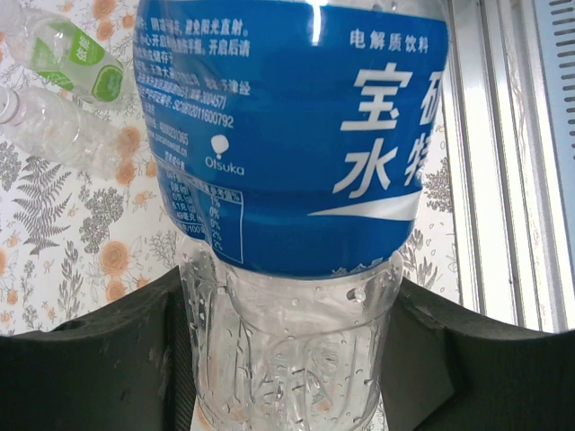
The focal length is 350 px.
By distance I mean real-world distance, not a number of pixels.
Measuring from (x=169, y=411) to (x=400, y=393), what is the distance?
54 millimetres

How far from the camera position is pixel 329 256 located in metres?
0.062

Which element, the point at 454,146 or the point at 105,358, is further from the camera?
the point at 454,146

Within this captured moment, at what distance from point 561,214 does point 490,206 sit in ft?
0.183

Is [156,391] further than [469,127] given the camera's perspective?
No

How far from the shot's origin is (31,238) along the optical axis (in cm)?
46.3

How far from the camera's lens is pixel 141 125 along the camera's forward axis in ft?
1.453

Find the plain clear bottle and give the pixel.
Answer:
(55, 127)

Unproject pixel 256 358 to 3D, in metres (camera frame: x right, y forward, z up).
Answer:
(-0.006, 0.077, -0.031)

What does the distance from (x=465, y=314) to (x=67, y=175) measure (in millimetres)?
511

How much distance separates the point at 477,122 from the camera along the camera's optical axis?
0.338 m

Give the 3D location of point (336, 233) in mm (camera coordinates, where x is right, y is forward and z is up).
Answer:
(9, 61, -3)

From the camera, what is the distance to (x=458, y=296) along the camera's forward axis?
12.56 inches

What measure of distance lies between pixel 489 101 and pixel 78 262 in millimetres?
496

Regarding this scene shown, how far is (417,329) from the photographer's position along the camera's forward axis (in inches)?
2.88

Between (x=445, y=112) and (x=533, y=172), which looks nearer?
(x=533, y=172)

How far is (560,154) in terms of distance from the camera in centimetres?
31.5

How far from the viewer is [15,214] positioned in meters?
0.478

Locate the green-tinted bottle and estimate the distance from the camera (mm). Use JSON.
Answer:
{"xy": [77, 59], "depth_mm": 372}
